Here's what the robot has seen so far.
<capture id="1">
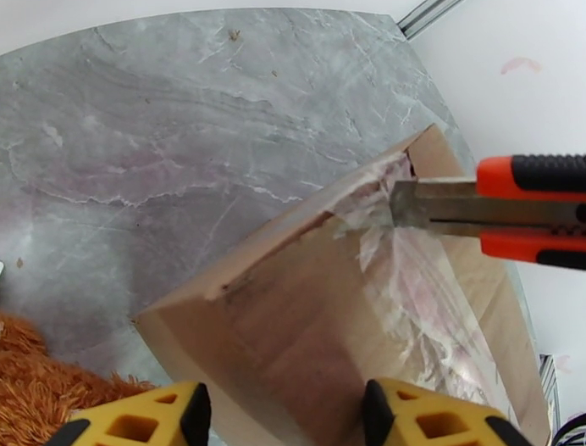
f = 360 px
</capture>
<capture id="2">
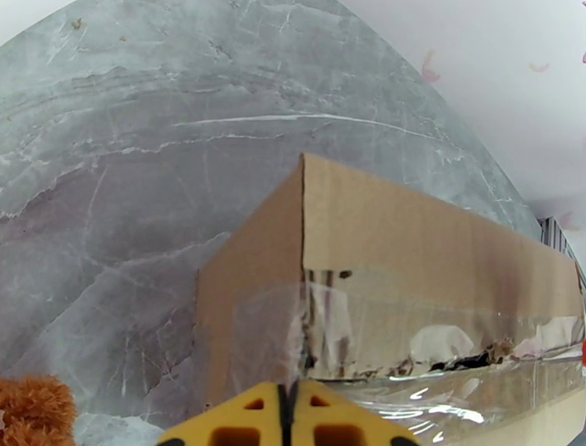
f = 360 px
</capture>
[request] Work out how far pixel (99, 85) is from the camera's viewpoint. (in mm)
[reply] 251
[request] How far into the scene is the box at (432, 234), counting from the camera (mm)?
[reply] 122
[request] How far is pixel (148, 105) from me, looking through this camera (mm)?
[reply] 267
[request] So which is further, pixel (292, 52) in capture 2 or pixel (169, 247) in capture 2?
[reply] pixel (292, 52) in capture 2
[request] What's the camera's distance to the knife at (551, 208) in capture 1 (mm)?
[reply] 67
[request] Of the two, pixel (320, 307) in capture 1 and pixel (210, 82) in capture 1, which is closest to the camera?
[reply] pixel (320, 307) in capture 1
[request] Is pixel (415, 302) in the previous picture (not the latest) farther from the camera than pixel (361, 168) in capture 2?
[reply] nope
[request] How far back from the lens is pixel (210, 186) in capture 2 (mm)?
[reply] 269
